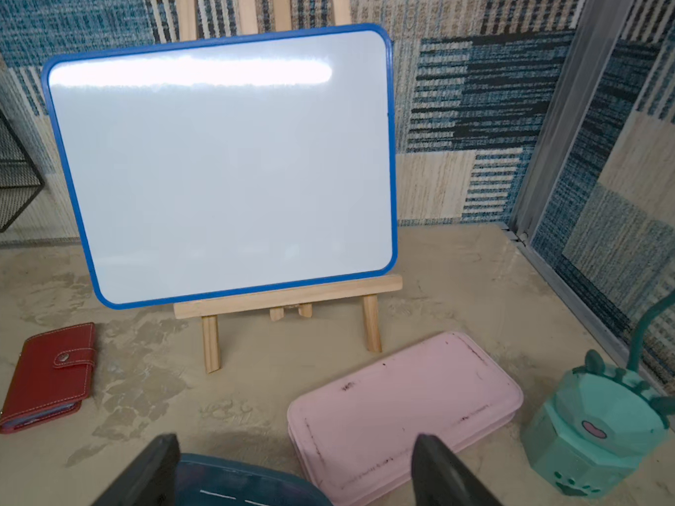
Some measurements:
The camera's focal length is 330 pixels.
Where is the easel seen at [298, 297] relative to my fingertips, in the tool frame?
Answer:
Right 0.1 centimeters, then down 8.2 centimeters, then forward 21.6 centimeters
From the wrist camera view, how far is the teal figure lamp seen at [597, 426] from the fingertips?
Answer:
Around 24.5 centimeters
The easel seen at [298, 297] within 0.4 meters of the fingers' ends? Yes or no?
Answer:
Yes
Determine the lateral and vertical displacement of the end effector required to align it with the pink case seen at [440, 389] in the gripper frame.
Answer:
Right 12.9 centimeters, then down 13.8 centimeters
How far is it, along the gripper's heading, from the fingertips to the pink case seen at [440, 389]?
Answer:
Around 16.0 centimeters
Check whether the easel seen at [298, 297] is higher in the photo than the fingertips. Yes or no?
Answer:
Yes
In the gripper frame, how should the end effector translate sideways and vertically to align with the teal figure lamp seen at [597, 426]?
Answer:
Right 20.3 centimeters, then down 10.2 centimeters
